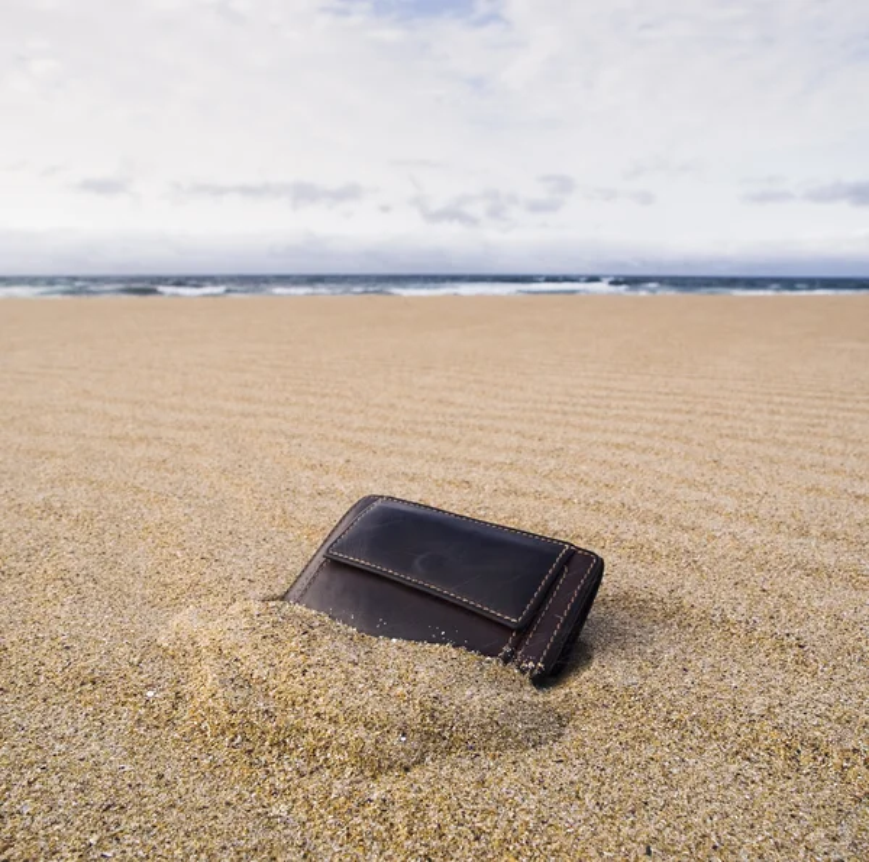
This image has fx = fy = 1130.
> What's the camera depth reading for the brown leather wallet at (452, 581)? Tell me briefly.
About 45.5 cm.
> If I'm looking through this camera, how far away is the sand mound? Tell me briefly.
About 41.2 cm.
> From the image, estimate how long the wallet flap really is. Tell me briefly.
8.8 cm or so.
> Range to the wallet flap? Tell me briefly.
Maybe 46.4 cm.
